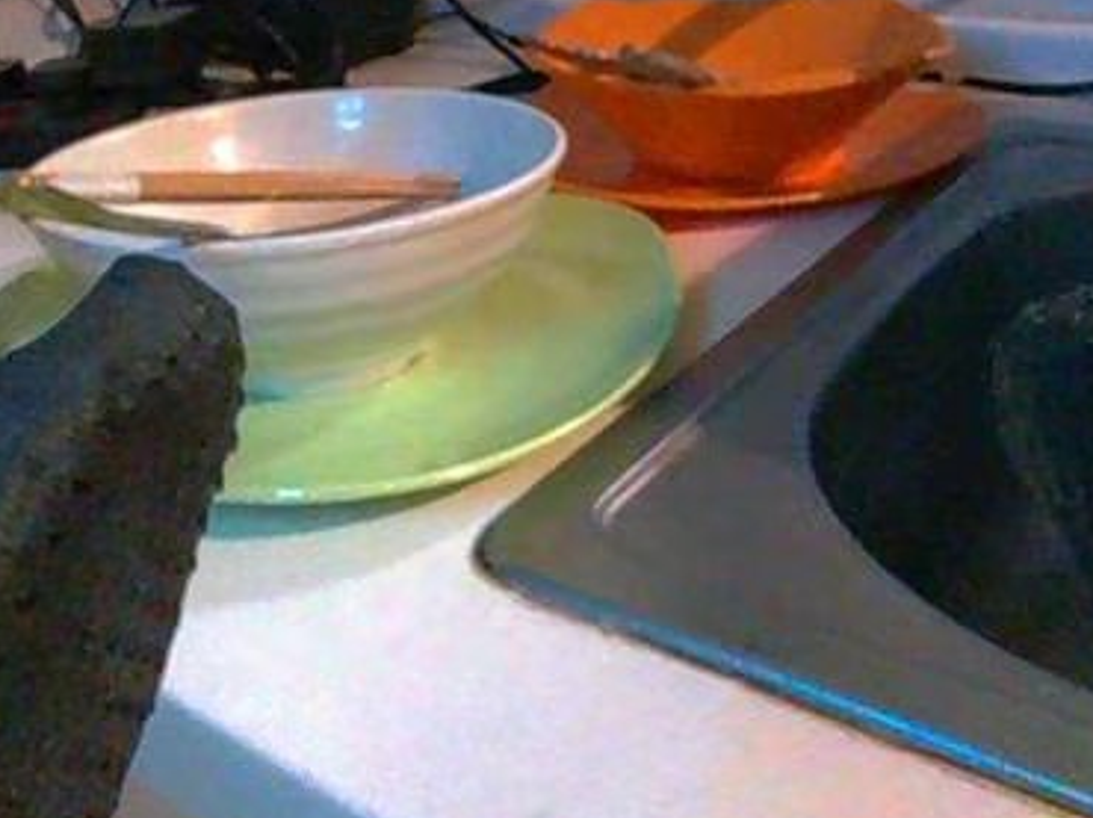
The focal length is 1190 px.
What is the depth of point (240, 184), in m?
0.36
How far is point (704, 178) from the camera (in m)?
0.51
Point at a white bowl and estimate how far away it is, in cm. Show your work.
Location: (335, 305)
Edges: (53, 258), (531, 228)
Size in the image = √((531 − 53)² + (258 − 228)²) = 479 px
Actual size ≈ 12.8 cm
Depth = focal length × actual size ÷ size in the image = 1190 × 12.8 ÷ 479 = 31.8 cm
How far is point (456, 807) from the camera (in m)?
0.21
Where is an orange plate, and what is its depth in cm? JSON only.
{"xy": [926, 128], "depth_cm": 52.4}
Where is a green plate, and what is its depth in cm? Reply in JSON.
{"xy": [571, 323], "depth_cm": 36.7}
